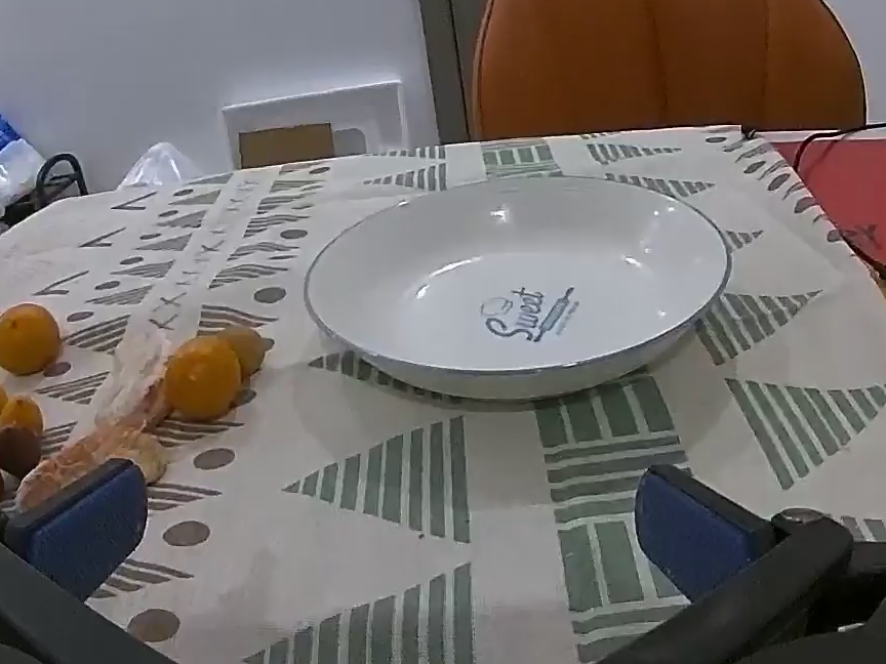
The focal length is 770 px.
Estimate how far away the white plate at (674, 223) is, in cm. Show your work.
Physical span ≈ 19.0 cm
Opposite edges: (304, 293), (724, 285)
Apparent span = √((724 - 304)² + (293 - 285)²) = 420 px
Depth = focal length · physical span / apparent span = 770 · 19.0 / 420 = 34.8 cm
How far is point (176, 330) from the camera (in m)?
0.410
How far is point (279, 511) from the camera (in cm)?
27.1
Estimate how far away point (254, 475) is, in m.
0.293
